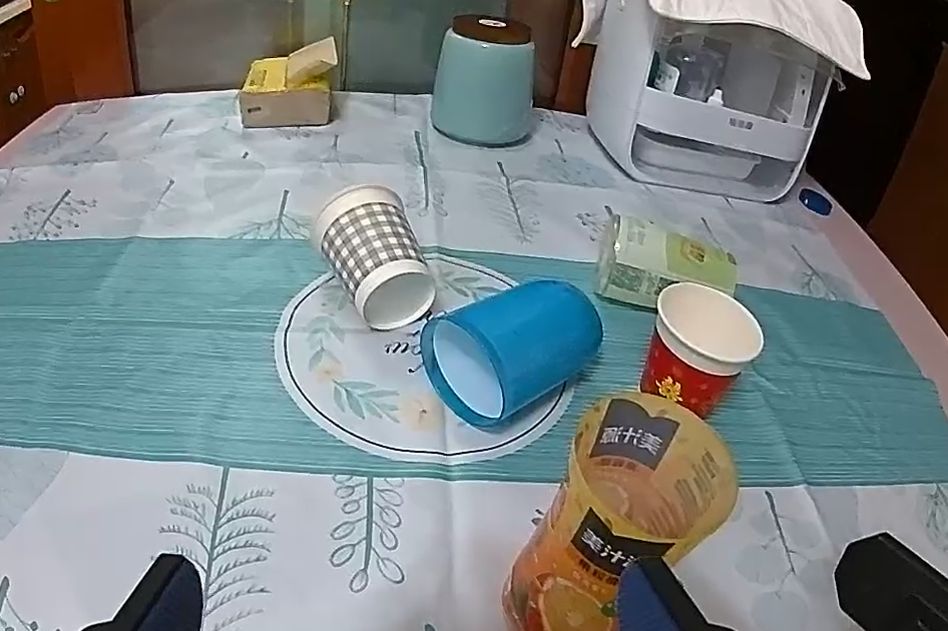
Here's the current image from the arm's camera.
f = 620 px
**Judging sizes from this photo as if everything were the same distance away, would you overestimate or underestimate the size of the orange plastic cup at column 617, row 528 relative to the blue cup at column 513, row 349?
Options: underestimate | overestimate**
overestimate

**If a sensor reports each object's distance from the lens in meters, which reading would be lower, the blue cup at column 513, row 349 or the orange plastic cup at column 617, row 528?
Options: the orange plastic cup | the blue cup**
the orange plastic cup

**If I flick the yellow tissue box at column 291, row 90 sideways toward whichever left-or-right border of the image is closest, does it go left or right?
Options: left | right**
left

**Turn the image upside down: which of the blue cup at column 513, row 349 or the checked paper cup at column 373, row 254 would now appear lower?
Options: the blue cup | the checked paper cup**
the checked paper cup

